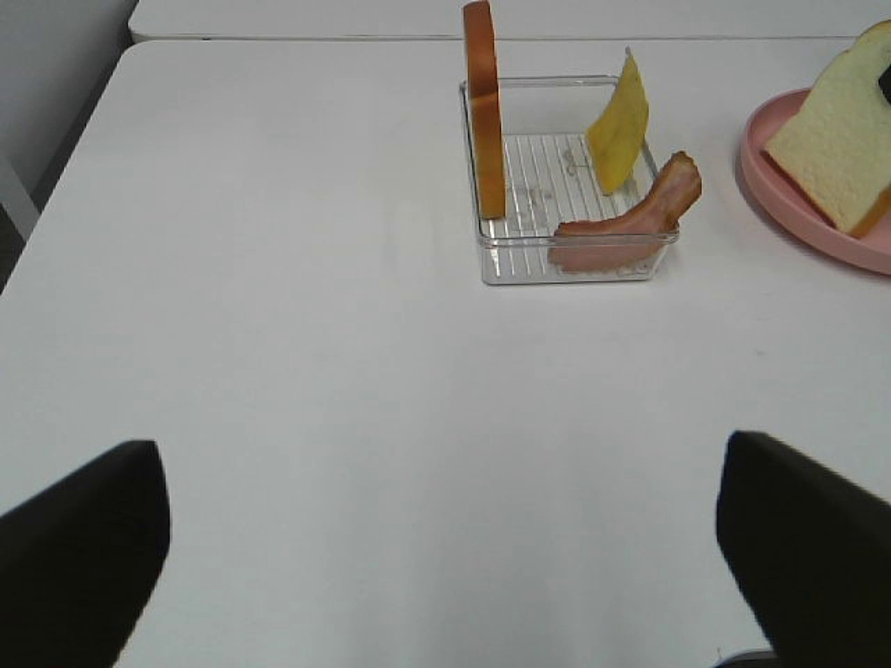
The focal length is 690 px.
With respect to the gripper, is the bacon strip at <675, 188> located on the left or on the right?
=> Right!
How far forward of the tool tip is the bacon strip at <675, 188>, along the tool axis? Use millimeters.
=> Looks like 344 millimeters.
